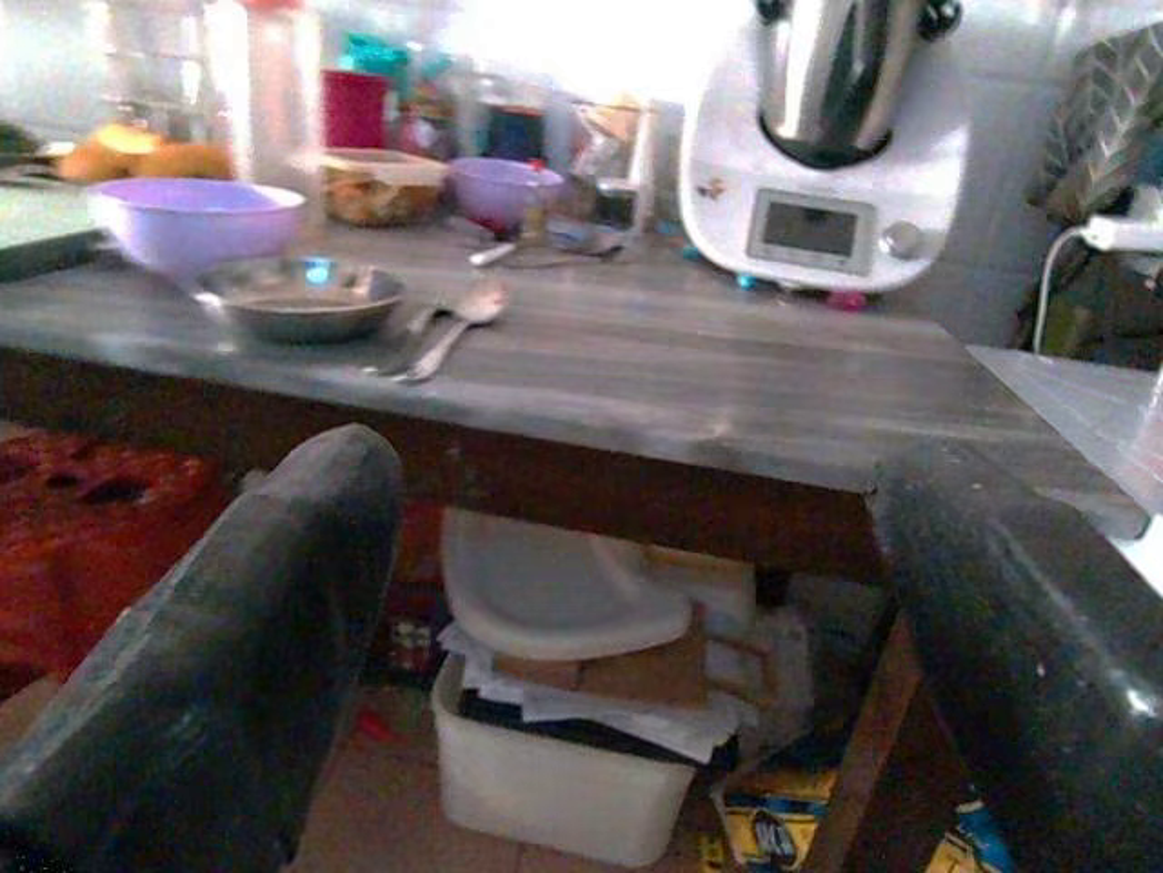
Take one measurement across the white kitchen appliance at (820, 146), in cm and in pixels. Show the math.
True size ≈ 27.6 cm
Edge pixels: (682, 146), (967, 146)
Apparent size = 967 - 682 = 285 px
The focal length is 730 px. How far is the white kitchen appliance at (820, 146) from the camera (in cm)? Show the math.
Distance from the camera = focal length * true size / apparent size = 730 * 27.6 / 285 = 70.7 cm
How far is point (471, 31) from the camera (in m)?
0.909
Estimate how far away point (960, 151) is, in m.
0.695
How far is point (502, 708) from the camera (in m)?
0.801
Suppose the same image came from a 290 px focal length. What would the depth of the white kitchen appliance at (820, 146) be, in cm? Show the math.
Distance from the camera = focal length * true size / apparent size = 290 * 27.6 / 285 = 28.1 cm
